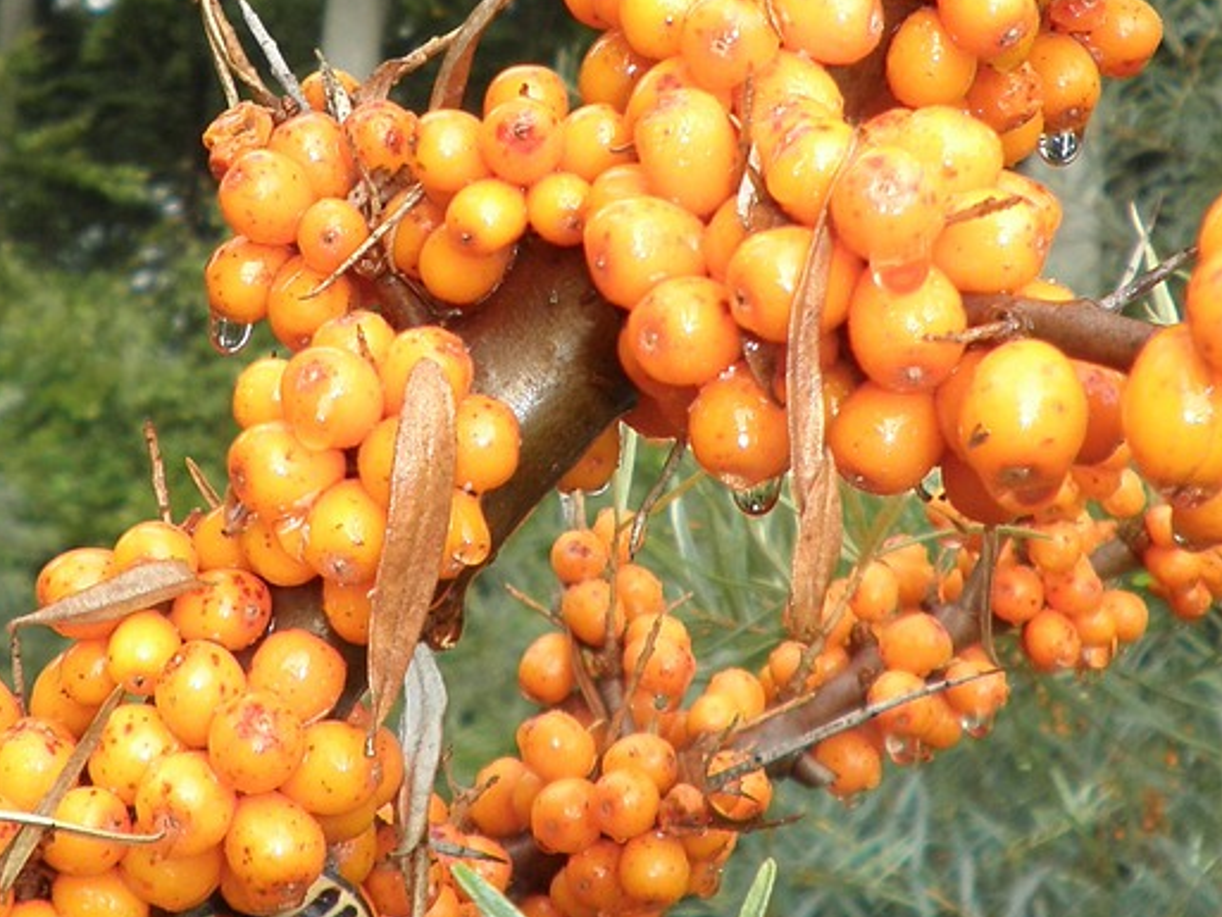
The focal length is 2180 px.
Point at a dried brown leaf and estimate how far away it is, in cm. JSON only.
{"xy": [811, 446], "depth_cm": 13.5}
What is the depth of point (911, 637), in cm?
22.3
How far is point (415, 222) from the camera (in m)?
0.173
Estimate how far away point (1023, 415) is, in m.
0.130
